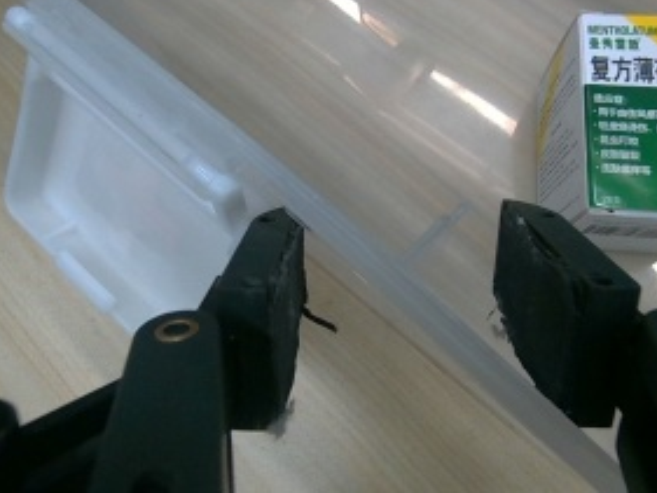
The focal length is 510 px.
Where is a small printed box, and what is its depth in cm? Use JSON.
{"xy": [648, 148], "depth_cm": 13.5}
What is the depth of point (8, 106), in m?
0.208
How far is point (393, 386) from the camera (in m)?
0.169
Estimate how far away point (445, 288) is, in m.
0.177
